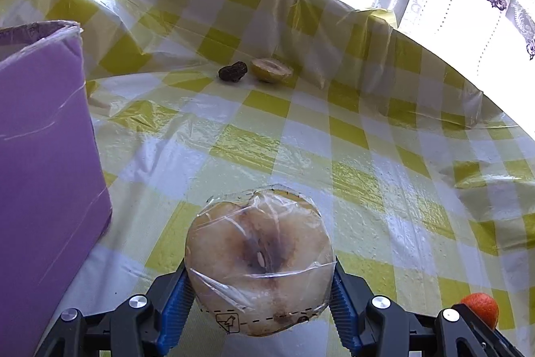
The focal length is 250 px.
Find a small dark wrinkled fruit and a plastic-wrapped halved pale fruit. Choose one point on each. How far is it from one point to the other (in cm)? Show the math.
Small dark wrinkled fruit: at (232, 72), depth ≈ 32.2 cm
Plastic-wrapped halved pale fruit: at (259, 256), depth ≈ 9.4 cm
Offset in the image plane ≈ 19.9 cm
Depth offset = 32.2 − 9.4 = 22.8 cm
Distance = √(offset in the image plane² + depth offset²) = √(19.9² + 22.8²) = 30.3 cm
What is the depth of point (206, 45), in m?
0.351
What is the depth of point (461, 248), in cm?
21.4
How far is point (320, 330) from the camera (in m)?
0.129
